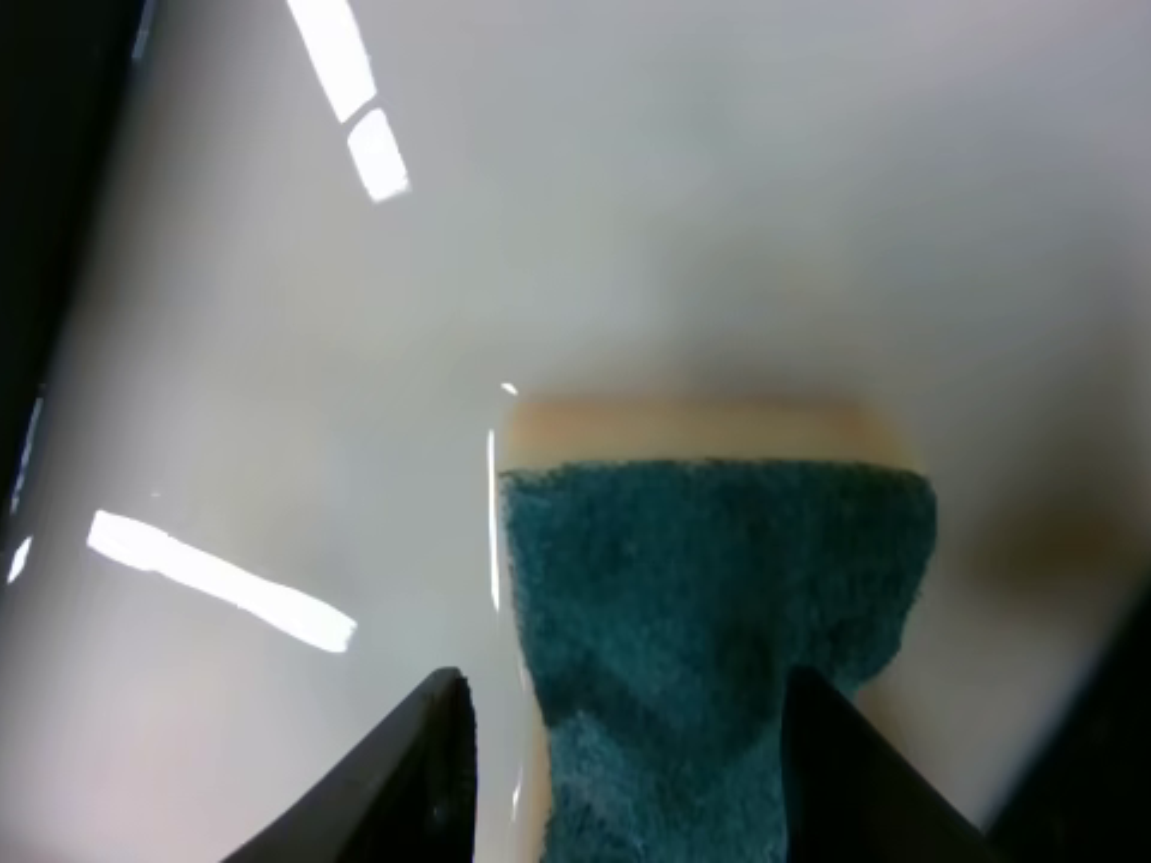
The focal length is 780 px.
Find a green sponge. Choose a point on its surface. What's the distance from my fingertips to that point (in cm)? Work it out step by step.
Where the fingertips would meet: at (621, 709), depth ≈ 9.5 cm
Green sponge: at (715, 574), depth ≈ 9.7 cm
Ahead = object depth − fingertip depth = 9.7 − 9.5 = 0.2 cm
Right of the fingertips ≈ 1.2 cm
Down from the fingertips ≈ -1.6 cm
Total distance = √(ahead² + right² + down²) = √(0.2² + 1.2² + (-1.6)²) = 2.0 cm
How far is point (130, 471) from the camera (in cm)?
11.9
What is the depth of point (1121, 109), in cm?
10.8
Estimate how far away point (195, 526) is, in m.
0.122
